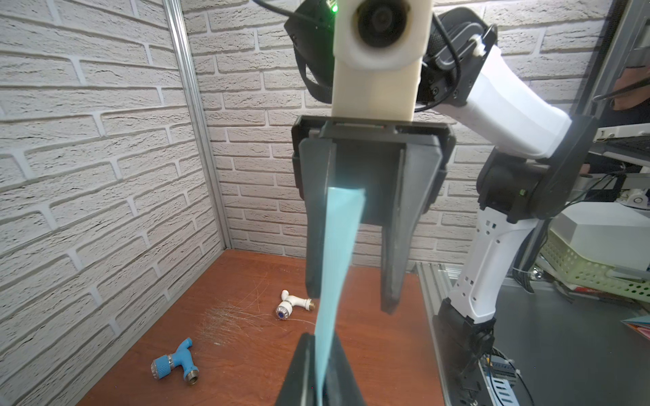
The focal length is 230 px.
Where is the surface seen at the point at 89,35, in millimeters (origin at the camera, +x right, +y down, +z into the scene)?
(-470, -329, 462)

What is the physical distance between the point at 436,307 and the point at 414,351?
150mm

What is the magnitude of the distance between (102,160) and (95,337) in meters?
0.369

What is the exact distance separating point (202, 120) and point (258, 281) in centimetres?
51.2

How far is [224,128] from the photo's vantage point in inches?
28.84

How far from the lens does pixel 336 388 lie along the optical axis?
0.063 meters

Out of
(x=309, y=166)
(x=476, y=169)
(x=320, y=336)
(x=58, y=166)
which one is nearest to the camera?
(x=320, y=336)

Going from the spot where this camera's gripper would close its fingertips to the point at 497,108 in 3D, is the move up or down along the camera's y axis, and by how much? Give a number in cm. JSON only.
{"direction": "up", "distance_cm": 15.1}

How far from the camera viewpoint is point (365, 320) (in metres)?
0.584

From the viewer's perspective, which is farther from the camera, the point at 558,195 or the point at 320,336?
the point at 558,195

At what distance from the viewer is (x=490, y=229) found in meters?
0.369

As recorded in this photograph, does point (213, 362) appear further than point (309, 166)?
Yes

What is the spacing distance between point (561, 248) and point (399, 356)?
56.2cm

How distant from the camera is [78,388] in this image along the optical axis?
18.77 inches

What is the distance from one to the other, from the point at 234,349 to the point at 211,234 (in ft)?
1.433

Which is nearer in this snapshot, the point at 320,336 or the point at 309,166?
the point at 320,336

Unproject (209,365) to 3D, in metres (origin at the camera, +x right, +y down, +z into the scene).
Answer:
(-0.243, 0.322, 0.496)

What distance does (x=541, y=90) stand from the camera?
519mm

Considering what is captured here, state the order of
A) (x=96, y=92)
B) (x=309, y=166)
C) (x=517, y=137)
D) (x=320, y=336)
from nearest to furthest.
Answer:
(x=320, y=336) < (x=309, y=166) < (x=517, y=137) < (x=96, y=92)

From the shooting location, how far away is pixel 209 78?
68.0 cm

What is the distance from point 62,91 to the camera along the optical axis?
42.7 cm

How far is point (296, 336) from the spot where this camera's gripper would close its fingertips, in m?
0.517

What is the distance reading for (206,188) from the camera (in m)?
0.804

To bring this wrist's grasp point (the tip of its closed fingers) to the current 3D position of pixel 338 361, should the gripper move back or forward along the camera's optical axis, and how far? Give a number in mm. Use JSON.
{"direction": "back", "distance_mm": 24}

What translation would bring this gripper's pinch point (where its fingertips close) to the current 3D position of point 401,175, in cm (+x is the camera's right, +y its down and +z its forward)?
(4.2, -6.6, 2.1)

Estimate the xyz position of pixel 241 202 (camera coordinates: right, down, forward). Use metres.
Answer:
(-0.287, -0.020, 0.833)

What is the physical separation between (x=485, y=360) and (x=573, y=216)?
0.467 meters
